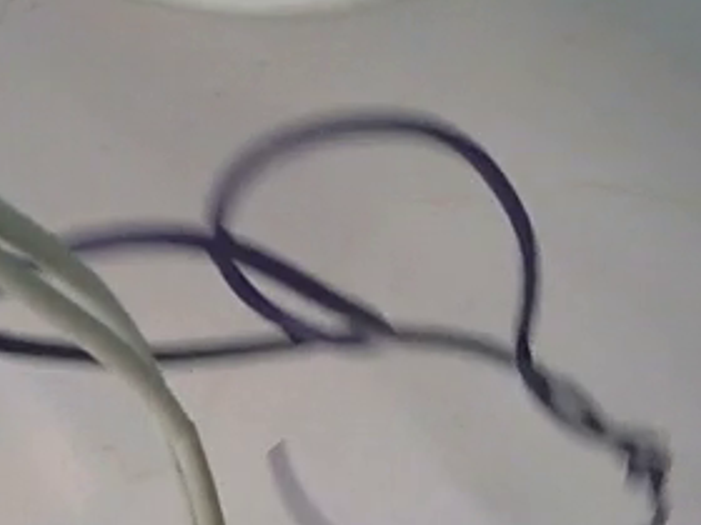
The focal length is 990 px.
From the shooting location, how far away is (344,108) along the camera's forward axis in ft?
0.991

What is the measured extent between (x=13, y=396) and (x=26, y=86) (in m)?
0.128

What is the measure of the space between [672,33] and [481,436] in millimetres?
115

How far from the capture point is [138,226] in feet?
1.051

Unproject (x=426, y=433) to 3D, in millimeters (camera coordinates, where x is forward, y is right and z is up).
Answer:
(253, 19, -43)

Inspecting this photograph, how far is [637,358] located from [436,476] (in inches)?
2.17

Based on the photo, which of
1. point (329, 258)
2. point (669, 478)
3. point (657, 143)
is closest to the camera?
point (669, 478)

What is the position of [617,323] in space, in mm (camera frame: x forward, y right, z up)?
(243, 62, -15)

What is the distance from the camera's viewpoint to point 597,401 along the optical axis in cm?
23.8

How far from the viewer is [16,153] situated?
14.20 inches

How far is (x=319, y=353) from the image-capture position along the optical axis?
0.899 feet

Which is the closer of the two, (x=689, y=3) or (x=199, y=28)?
(x=689, y=3)

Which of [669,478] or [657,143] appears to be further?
[657,143]

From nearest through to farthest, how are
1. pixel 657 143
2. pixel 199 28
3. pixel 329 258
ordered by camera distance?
pixel 657 143 → pixel 329 258 → pixel 199 28

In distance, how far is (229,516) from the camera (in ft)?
0.876

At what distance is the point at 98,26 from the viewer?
367mm

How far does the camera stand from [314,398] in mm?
270

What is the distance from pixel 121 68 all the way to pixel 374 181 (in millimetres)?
121

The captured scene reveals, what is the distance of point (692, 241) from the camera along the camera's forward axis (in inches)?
9.58

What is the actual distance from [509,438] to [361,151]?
0.317ft

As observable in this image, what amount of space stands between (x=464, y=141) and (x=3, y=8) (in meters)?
0.226

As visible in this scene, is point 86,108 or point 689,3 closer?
point 689,3

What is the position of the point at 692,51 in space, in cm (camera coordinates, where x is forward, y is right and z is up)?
(26.1, 8.6, 5.4)
